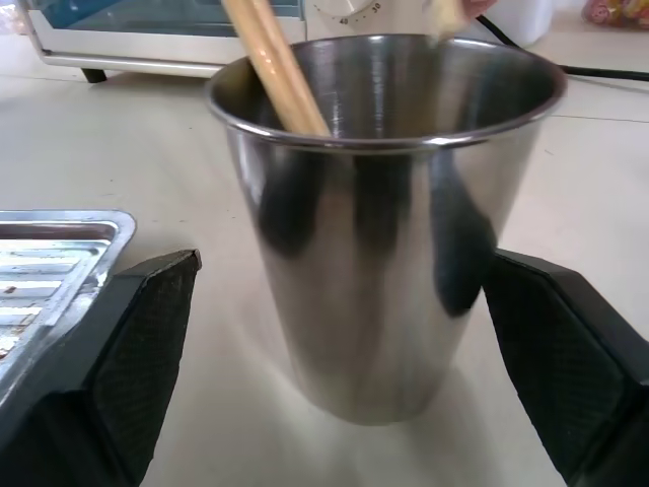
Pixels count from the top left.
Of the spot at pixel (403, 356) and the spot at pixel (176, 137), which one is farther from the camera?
The spot at pixel (176, 137).
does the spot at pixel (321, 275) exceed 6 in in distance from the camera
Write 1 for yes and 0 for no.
0
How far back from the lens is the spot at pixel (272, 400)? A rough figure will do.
4 in.
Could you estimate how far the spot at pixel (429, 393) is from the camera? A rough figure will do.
4 in.
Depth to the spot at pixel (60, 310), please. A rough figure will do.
5 in.
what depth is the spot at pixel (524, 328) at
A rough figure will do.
3 in.
